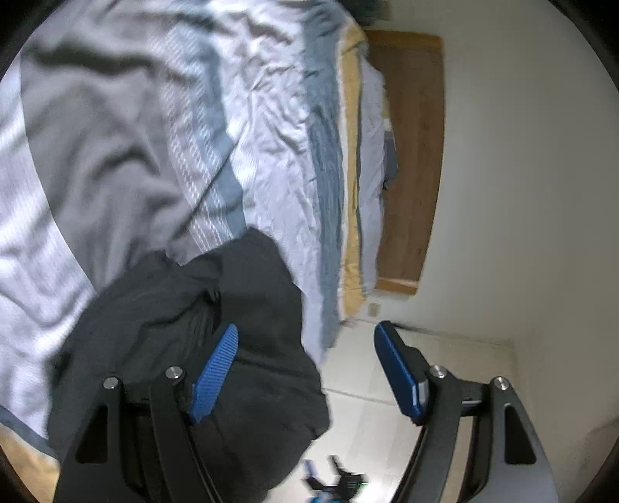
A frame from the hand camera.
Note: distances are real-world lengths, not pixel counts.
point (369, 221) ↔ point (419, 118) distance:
2.3 feet
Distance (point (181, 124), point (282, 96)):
0.9 feet
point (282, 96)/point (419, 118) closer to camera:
point (282, 96)
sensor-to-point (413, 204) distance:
4.6 feet
